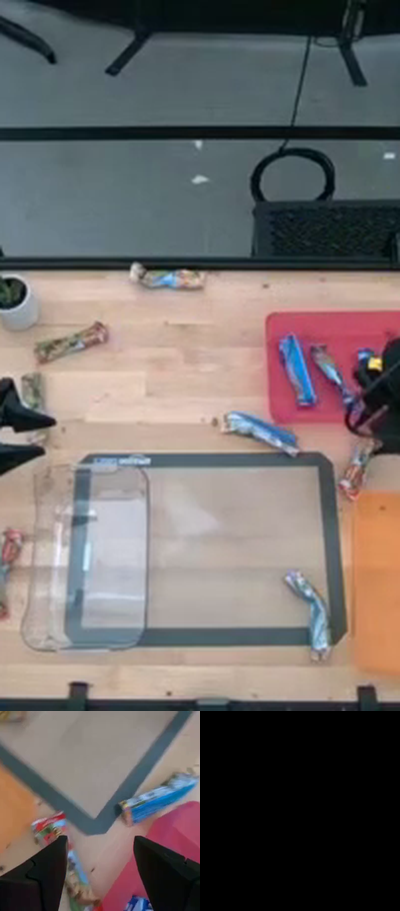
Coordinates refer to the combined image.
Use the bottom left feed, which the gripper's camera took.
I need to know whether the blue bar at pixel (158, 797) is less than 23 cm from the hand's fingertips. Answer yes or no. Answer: Yes.
